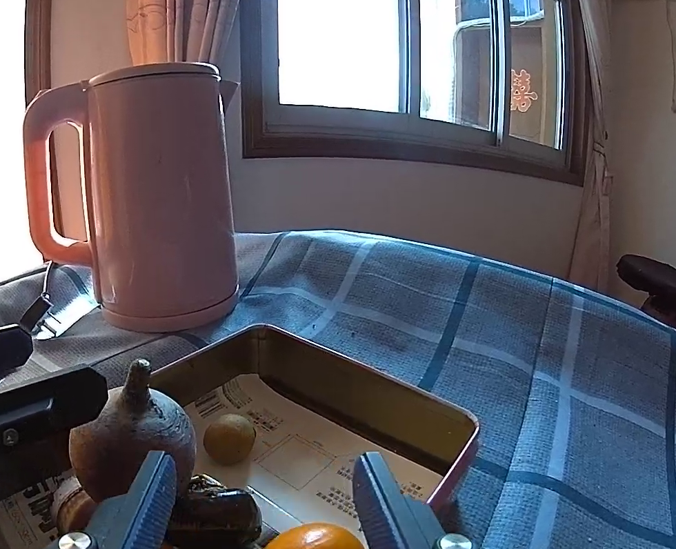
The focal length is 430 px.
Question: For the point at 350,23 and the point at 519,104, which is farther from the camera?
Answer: The point at 519,104

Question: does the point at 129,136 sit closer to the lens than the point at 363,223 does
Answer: Yes

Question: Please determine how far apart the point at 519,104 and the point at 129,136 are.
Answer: Approximately 195 centimetres

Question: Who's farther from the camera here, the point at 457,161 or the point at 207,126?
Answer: The point at 457,161

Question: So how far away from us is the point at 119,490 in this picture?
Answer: Approximately 11 centimetres

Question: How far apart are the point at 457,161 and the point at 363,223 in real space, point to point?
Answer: Approximately 47 centimetres

